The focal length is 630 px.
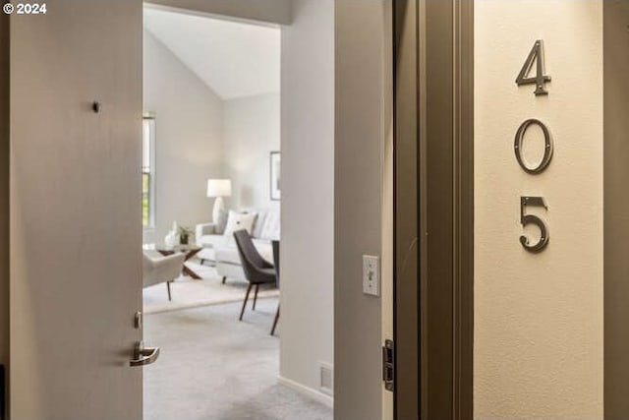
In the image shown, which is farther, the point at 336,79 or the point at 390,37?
the point at 336,79

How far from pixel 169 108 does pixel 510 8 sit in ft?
30.5

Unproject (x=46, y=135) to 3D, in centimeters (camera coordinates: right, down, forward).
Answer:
(-46, -13, 107)

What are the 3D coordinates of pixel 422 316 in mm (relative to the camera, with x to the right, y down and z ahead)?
(240, 237, 1404)

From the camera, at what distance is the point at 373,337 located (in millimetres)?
1705

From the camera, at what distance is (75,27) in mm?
1200

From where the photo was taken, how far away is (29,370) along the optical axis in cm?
101

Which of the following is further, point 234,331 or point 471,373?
point 234,331

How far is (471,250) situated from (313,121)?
2.63 meters

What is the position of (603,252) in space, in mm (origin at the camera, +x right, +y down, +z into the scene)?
(575, 84, 1249)

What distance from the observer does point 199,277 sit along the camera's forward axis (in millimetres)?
8617

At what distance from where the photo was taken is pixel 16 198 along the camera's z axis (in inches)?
38.2

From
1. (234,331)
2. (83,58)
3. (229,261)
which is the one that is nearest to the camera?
(83,58)

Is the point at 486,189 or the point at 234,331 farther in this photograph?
the point at 234,331

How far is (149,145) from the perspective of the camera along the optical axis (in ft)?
33.0

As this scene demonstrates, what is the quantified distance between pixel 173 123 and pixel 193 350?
5.90m

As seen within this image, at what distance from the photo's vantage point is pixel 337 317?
1.83 m

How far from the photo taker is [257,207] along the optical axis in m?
10.2

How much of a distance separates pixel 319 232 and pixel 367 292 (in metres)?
2.22

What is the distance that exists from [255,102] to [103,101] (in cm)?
889

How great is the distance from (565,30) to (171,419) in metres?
3.12

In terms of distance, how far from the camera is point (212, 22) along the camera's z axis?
8430 mm

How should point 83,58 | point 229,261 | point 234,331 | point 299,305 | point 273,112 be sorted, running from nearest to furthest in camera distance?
point 83,58, point 299,305, point 234,331, point 229,261, point 273,112
